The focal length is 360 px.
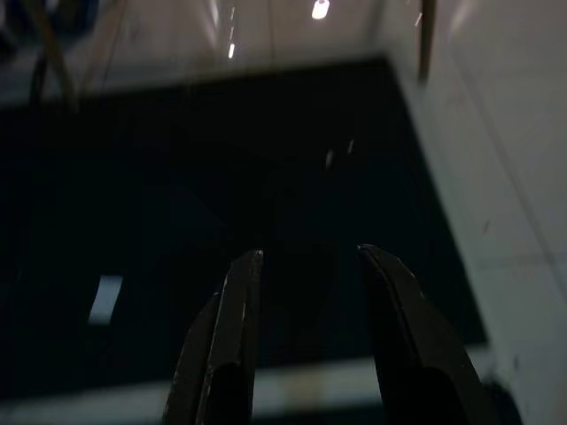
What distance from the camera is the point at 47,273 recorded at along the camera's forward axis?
83.5 centimetres

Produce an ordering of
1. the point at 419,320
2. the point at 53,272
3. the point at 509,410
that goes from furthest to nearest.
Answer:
1. the point at 53,272
2. the point at 509,410
3. the point at 419,320

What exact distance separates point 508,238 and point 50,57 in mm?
1212

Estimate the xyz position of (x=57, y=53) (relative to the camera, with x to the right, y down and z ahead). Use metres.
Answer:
(-0.604, -0.417, 0.954)

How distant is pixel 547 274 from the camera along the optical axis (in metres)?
0.743

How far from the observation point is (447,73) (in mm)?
1021

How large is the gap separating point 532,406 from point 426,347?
74.6cm

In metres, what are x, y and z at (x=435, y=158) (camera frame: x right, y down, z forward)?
(0.374, -0.125, 0.886)

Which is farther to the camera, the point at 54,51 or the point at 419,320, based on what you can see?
the point at 54,51

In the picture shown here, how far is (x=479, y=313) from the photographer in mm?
709

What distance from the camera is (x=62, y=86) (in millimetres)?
1020

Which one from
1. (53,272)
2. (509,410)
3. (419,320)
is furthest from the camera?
(53,272)

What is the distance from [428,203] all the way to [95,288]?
2.559 feet

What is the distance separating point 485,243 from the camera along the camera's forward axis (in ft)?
2.576

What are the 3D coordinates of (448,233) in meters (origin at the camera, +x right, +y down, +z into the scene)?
(0.364, 0.052, 0.794)

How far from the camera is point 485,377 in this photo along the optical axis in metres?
0.645

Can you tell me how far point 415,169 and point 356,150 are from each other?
0.498 ft

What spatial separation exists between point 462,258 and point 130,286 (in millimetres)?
724

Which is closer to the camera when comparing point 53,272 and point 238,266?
point 238,266

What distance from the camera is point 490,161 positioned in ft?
2.858

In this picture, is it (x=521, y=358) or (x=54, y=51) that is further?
(x=54, y=51)

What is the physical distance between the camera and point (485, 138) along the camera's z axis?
0.902m

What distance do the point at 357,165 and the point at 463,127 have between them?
30.0cm
